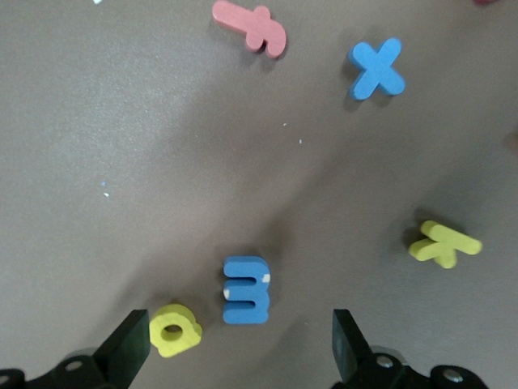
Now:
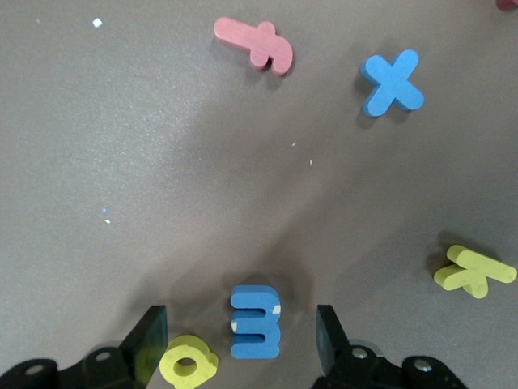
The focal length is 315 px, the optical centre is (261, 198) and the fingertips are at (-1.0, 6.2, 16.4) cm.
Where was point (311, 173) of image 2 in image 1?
[300, 152]
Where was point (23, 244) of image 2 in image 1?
[22, 215]
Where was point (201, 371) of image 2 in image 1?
[186, 339]
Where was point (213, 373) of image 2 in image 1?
[197, 341]
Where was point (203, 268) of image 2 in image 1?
[198, 240]
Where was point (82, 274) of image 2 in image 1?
[81, 245]
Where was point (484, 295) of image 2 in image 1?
[452, 265]
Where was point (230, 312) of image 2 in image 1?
[223, 280]
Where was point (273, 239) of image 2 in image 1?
[264, 213]
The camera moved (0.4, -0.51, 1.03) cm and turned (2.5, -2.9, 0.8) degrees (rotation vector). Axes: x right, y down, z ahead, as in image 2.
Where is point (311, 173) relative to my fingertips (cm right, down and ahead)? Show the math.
Same point in image 1: (300, 152)
Lens distortion: small
Corrected for the turn = (300, 152) rotated by (-2.5, 2.9, -0.8) degrees = (315, 165)
Shift in y = 165 - 173 = -8 px, too small to triangulate
Estimated depth ≈ 14.5 cm
Right of the camera = (x - centre x) * depth / focal length = (311 - 261) * 14.5 / 315 = 2.3 cm
Down from the camera = (y - centre y) * depth / focal length = (173 - 198) * 14.5 / 315 = -1.2 cm
Offset = (right, down, depth) - fingertips = (2.3, -1.2, 14.5) - (-1.0, 6.2, 16.4) = (3.3, -7.4, -1.9) cm
Would closing now pinch that exact spot? no
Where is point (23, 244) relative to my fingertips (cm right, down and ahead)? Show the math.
Same point in image 1: (22, 215)
Lens distortion: small
Corrected for the turn = (22, 215) rotated by (-2.5, 2.9, -0.8) degrees = (46, 231)
Shift in x = 46 - 23 = 23 px
Pixels from centre = 46 - 261 = -215 px
Depth = (focal length * move right - pixels from centre * move ahead) / shift = (315 * 0.4 - (-215) * 1.03) / 23 = (126 - (-221.45)) / 23 = 347.45 / 23 = 15.1 cm
Right of the camera ≈ -11.6 cm
Down from the camera ≈ 2.2 cm
Offset = (right, down, depth) - fingertips = (-11.6, 2.2, 15.1) - (-1.0, 6.2, 16.4) = (-10.6, -4.0, -1.3) cm
Would closing now pinch that exact spot? no
